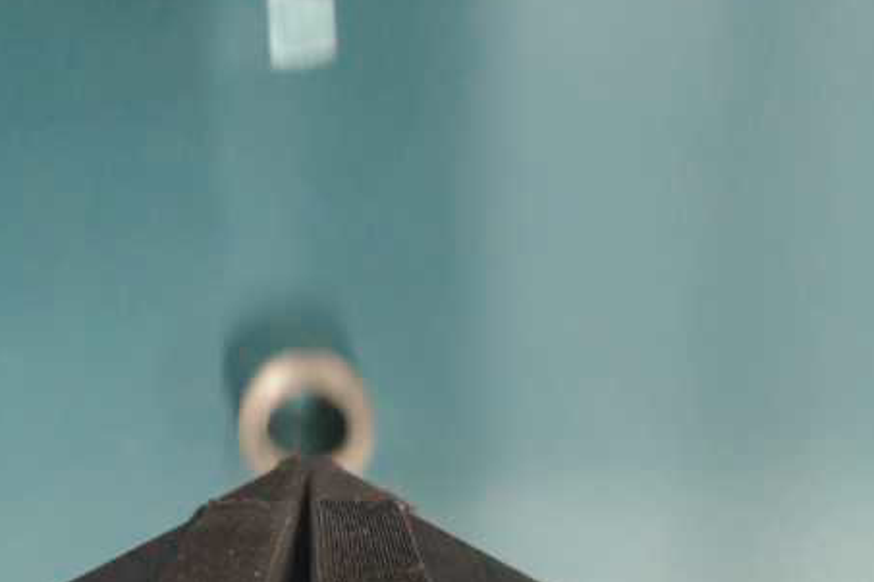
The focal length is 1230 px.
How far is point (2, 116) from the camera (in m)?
0.211
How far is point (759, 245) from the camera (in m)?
0.218
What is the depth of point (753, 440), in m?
0.223
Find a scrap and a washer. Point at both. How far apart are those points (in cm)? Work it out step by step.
Scrap: pixel (301, 18), depth ≈ 21.0 cm
Washer: pixel (305, 369), depth ≈ 21.0 cm
Offset across the image ≈ 6.0 cm
Depth offset = 21.0 - 21.0 = 0.0 cm
Distance = √(offset across the image² + depth offset²) = √(6.0² + 0.0²) = 6.0 cm
